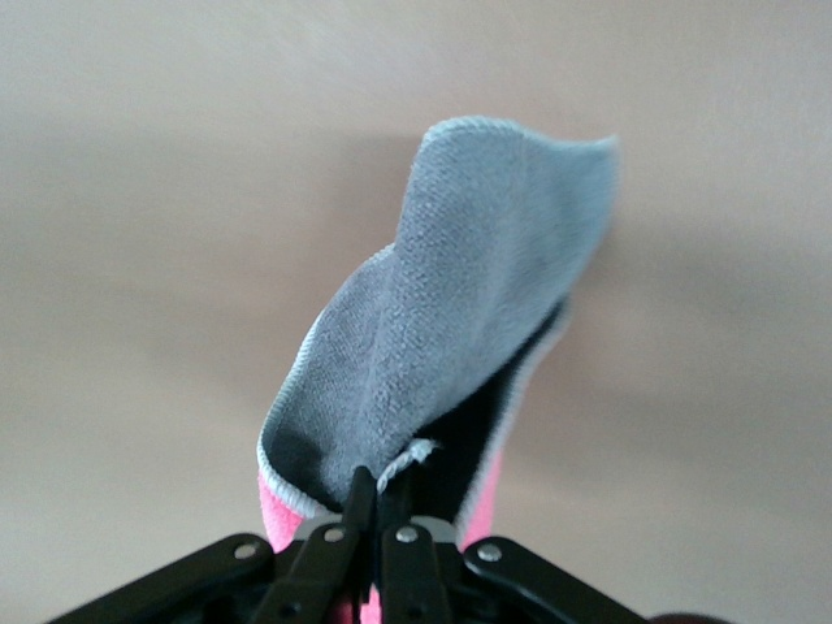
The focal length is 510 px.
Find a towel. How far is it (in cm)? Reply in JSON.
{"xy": [417, 360], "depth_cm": 16.5}
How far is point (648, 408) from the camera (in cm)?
28.6
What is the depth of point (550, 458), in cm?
30.6
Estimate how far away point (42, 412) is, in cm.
35.3
